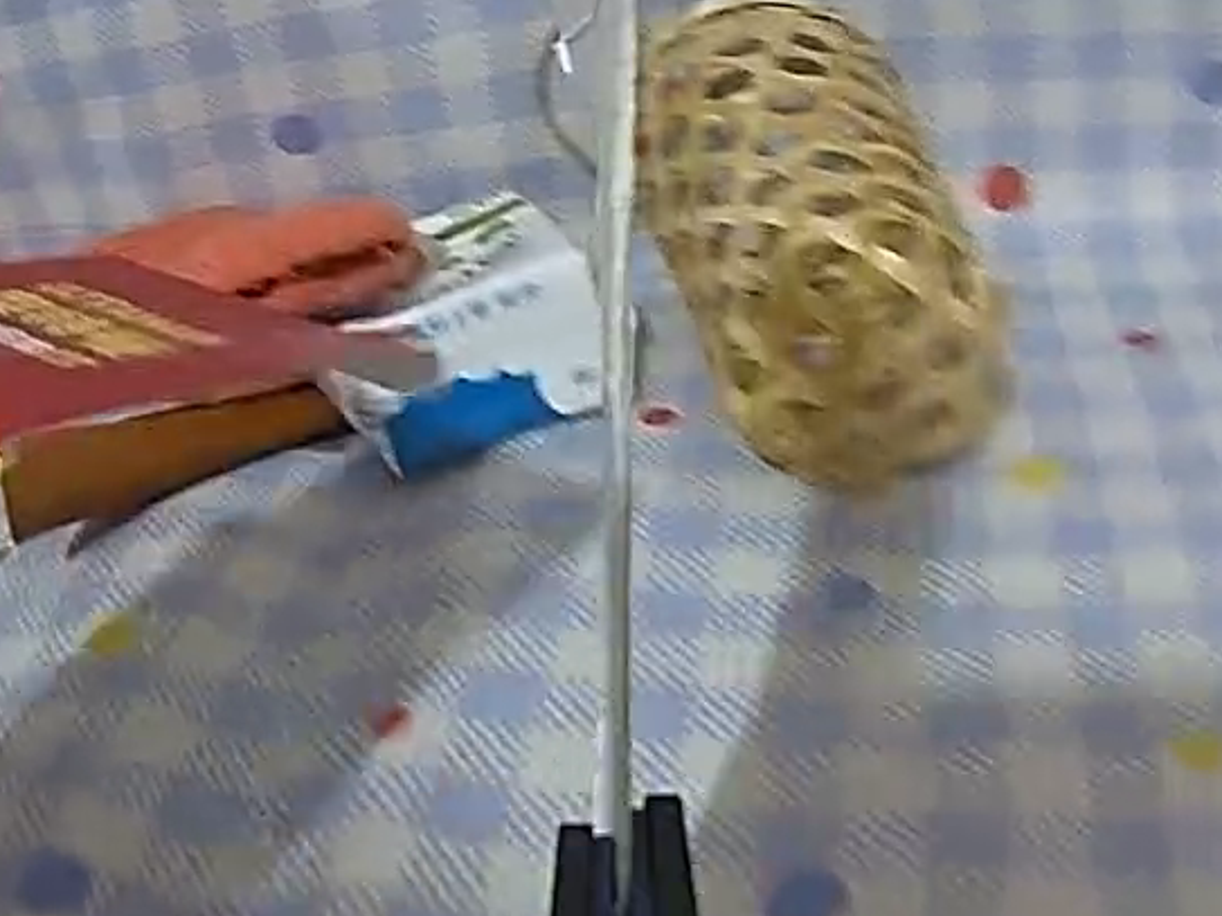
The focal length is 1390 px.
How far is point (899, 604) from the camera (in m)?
0.291
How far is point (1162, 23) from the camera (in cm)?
37.7
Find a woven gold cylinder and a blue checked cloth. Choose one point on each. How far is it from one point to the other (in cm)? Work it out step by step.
Woven gold cylinder: at (829, 239), depth ≈ 28.7 cm
Blue checked cloth: at (1047, 696), depth ≈ 26.2 cm
Gap in the image plane ≈ 10.2 cm
Depth gap = 28.7 - 26.2 = 2.5 cm
Straight-line distance = √(gap in the image plane² + depth gap²) = √(10.2² + 2.5²) = 10.5 cm
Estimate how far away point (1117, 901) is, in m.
0.220
